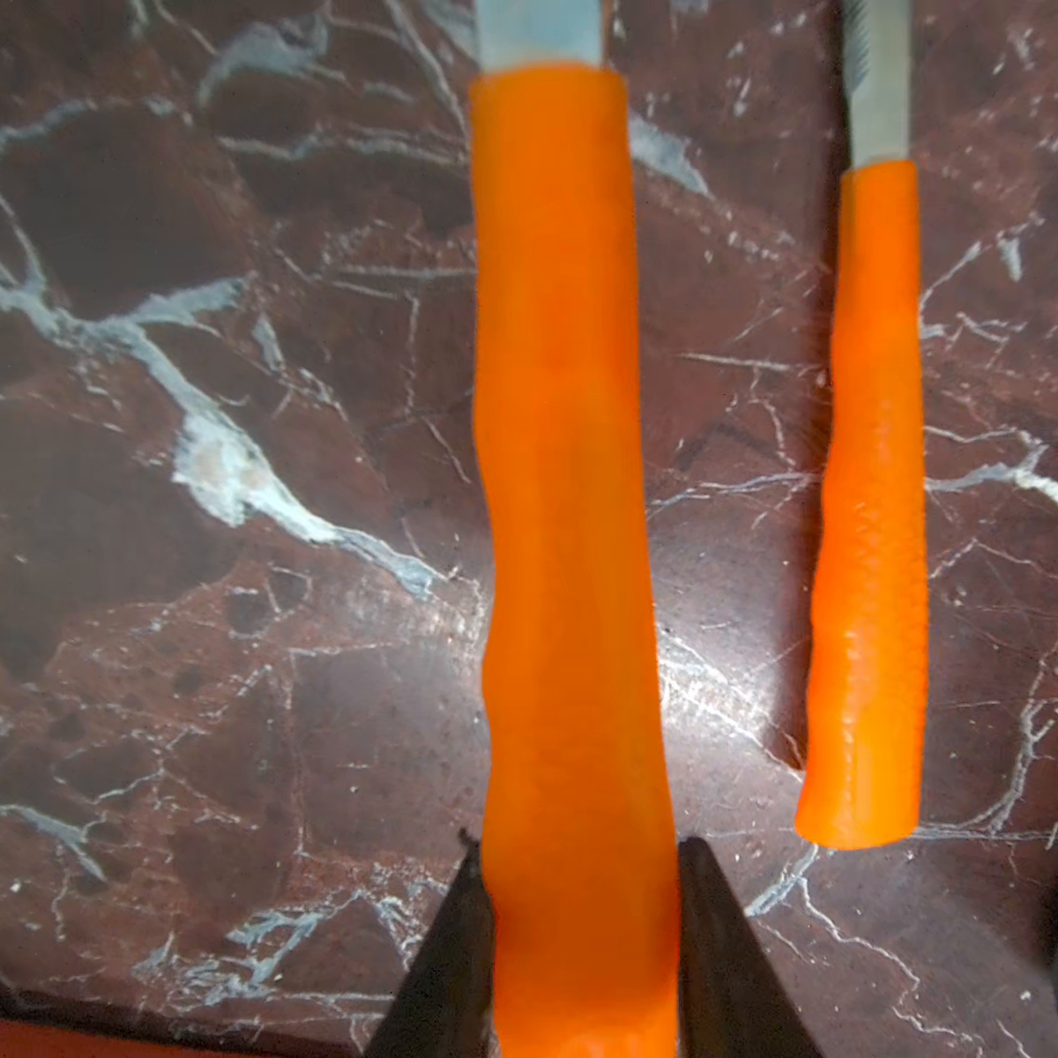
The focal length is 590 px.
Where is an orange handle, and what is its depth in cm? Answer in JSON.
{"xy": [867, 696], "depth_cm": 13.7}
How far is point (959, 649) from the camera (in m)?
0.156
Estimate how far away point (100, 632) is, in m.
0.150
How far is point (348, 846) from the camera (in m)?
0.171
